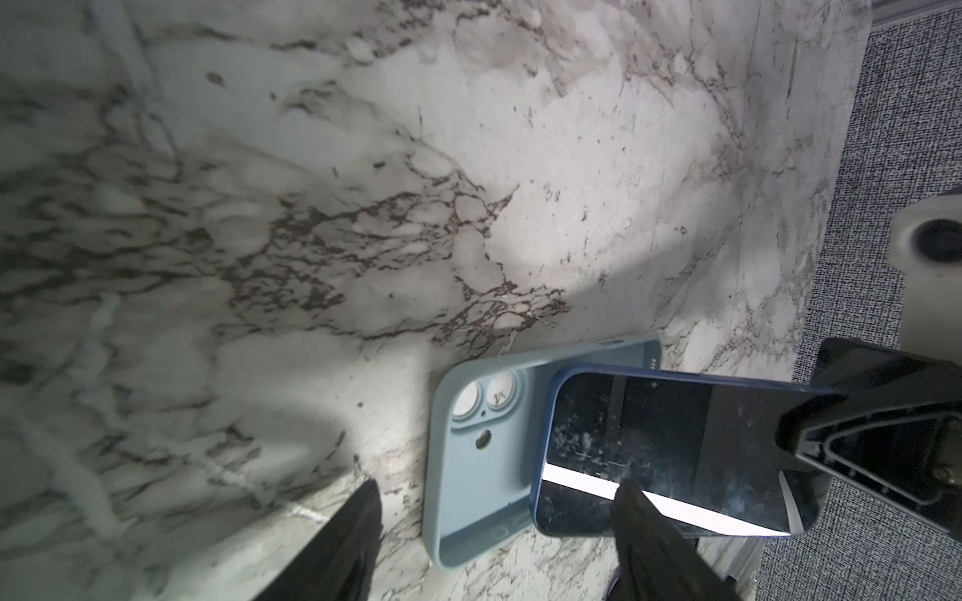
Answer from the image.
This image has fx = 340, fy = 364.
gripper left of the phone? (Y/N)
Y

To reach the phone, which way would the light blue case at pixel <482, 466> need to slide across the image, right or left?
right

